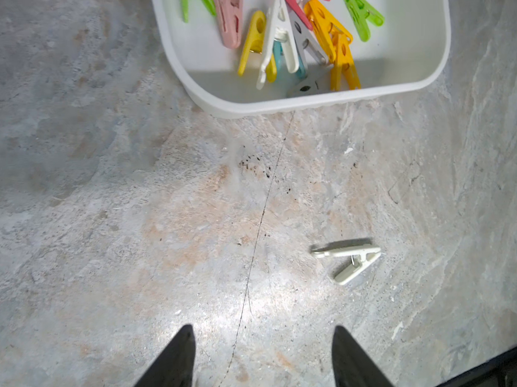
Please indicate whether the robot's gripper is to the left or right of the storage box near <297, 106> in the image.

Left.

In what sideways direction, relative to this photo, does the white clothespin near <348, 251> have to be moved to line up with the gripper?

Left.

Using the storage box near <297, 106> as the anchor, which vertical direction in the image is the white clothespin near <348, 251>? Answer up or down.

Down.

